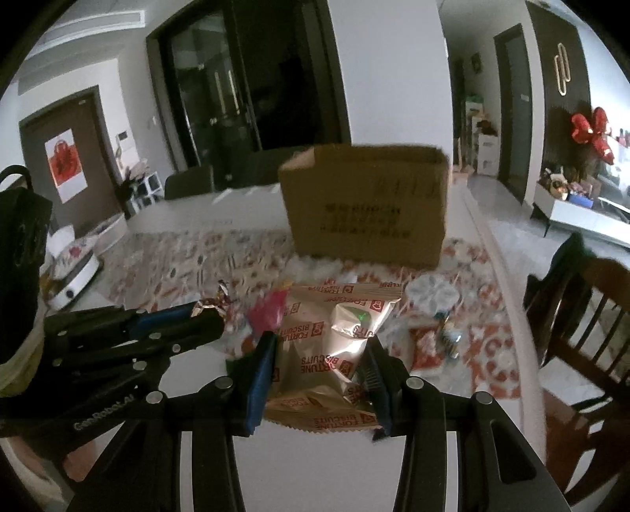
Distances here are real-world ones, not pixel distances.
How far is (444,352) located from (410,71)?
1379 mm

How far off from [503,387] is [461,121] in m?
4.054

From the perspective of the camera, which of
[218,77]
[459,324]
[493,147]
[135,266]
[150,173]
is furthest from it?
[493,147]

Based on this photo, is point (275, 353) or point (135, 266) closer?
point (275, 353)

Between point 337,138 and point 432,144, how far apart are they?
607mm

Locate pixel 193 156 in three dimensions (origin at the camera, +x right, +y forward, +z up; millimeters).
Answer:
(-1095, 1754, 1004)

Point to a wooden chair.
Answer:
(583, 315)

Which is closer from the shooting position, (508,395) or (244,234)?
(508,395)

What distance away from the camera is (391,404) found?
68 millimetres

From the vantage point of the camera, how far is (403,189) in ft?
0.886

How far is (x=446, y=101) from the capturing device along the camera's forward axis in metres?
0.941

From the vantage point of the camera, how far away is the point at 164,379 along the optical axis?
246 millimetres

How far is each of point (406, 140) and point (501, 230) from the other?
3.908 feet

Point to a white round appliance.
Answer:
[75,275]

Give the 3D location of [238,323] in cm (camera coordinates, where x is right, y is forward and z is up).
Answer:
(-10.9, 31.1, -7.0)

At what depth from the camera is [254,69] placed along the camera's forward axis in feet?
3.966

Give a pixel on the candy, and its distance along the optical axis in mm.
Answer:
(215, 307), 135 mm

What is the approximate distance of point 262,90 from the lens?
4.325 feet

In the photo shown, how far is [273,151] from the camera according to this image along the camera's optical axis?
0.790m

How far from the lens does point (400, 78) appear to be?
3.094 ft
